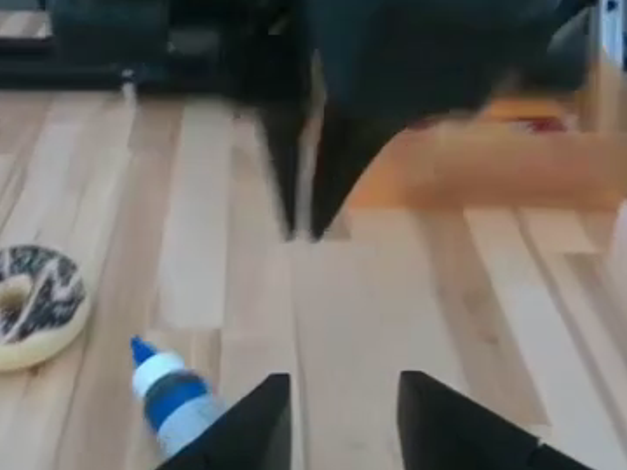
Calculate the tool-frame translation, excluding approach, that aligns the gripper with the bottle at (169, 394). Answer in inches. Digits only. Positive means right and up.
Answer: [-2.8, -3.1]
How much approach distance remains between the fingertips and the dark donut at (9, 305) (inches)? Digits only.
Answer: 7.7
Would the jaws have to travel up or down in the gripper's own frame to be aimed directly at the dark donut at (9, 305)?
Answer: down
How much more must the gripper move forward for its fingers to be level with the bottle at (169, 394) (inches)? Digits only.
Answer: 5.4
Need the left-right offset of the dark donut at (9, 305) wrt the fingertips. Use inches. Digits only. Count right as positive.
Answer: -6.8
